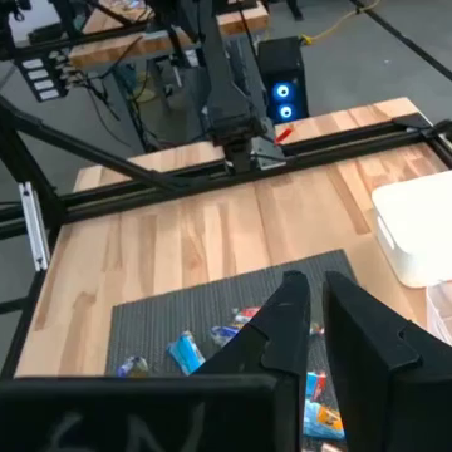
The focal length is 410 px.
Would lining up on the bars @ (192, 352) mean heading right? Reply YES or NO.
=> NO.
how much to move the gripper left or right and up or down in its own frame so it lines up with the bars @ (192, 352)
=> Left: 12.5cm, down: 27.5cm.
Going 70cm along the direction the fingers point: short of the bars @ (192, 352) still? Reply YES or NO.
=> NO.
